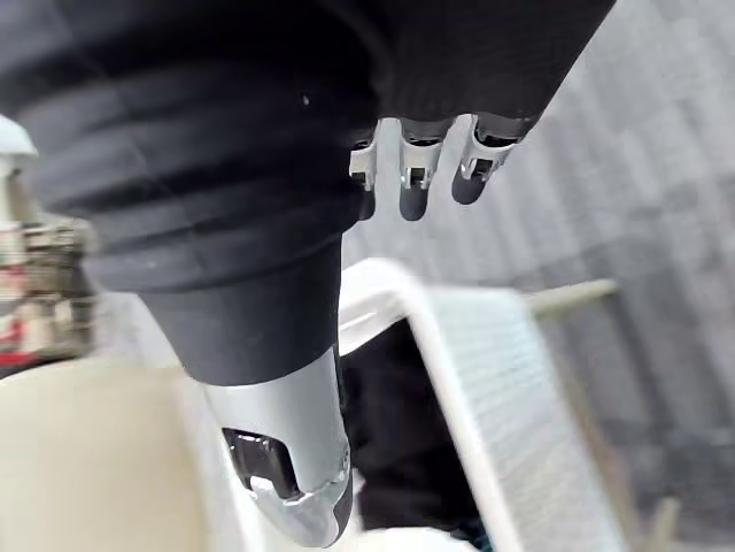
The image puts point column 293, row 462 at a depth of 6.9 centimetres.
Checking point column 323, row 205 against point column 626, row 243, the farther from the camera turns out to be point column 626, row 243.
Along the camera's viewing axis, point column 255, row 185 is 4.9 centimetres out.
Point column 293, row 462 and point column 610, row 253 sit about 61.2 centimetres from each other.
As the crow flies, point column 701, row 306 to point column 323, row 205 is 62.0 centimetres.
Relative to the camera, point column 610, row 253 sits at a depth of 52.6 centimetres.
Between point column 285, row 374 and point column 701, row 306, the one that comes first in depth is point column 285, row 374.
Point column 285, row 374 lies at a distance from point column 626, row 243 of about 61.6 centimetres.
